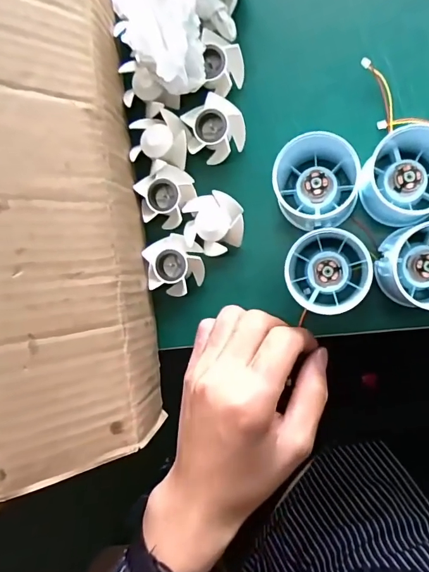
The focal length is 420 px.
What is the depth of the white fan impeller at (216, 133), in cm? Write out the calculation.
Opposite edges: (211, 91), (211, 165)
True span: about 5.2 cm
Apparent span = 165 - 91 = 74 px
Depth = focal length * true span / apparent span = 420 * 5.2 / 74 = 29.5 cm
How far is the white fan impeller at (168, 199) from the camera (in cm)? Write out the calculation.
Opposite edges: (178, 167), (145, 223)
True span: about 4.6 cm
Apparent span = sqrt((178 - 145)^2 + (223 - 167)^2) = 65 px
Depth = focal length * true span / apparent span = 420 * 4.6 / 65 = 29.7 cm
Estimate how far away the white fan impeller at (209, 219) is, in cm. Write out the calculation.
Opposite edges: (213, 190), (213, 256)
True span: about 4.8 cm
Apparent span = 256 - 190 = 66 px
Depth = focal length * true span / apparent span = 420 * 4.8 / 66 = 30.5 cm
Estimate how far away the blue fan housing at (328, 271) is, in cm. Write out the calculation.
Opposite edges: (283, 271), (373, 271)
True span: about 6.1 cm
Apparent span = 373 - 283 = 90 px
Depth = focal length * true span / apparent span = 420 * 6.1 / 90 = 28.5 cm
